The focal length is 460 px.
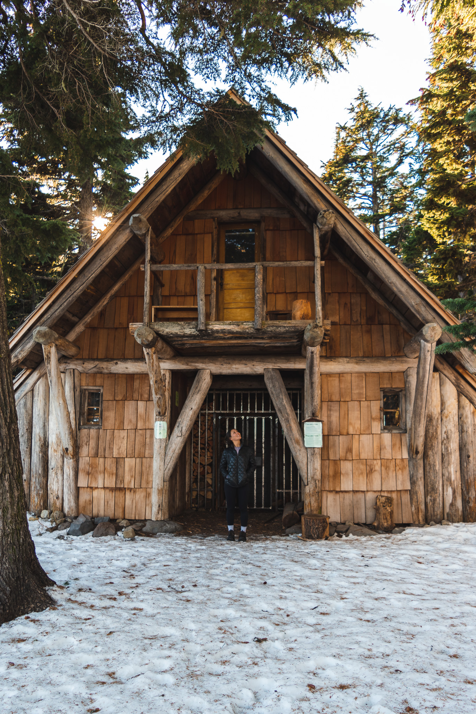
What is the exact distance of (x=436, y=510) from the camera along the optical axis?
25.0ft

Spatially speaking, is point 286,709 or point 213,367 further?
point 213,367

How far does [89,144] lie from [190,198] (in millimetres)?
3085

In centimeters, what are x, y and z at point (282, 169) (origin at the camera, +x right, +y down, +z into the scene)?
(71, -296, 732)

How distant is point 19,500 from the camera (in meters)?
4.06

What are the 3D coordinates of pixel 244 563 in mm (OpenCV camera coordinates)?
(79, 2477, 5539)

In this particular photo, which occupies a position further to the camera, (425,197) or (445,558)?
(425,197)

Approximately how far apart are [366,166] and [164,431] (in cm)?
1505

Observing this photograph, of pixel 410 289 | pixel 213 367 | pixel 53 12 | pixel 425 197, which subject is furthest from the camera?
pixel 425 197

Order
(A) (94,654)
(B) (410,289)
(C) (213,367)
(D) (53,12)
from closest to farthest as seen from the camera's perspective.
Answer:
1. (A) (94,654)
2. (D) (53,12)
3. (B) (410,289)
4. (C) (213,367)

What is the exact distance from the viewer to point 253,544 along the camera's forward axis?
265 inches

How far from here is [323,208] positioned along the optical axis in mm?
7051

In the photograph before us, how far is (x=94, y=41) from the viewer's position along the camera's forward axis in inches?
196

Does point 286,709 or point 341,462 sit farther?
point 341,462

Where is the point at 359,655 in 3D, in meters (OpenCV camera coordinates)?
(0.81, 1.98, 3.08)

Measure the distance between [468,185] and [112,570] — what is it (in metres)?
10.7

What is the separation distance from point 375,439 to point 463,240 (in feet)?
18.8

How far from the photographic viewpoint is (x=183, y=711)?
97.4 inches

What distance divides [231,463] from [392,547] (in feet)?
8.32

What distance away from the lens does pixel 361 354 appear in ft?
26.6

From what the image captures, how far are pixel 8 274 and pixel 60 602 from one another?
16.8ft

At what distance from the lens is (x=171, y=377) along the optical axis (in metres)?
8.35

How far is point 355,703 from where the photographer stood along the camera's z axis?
253 cm
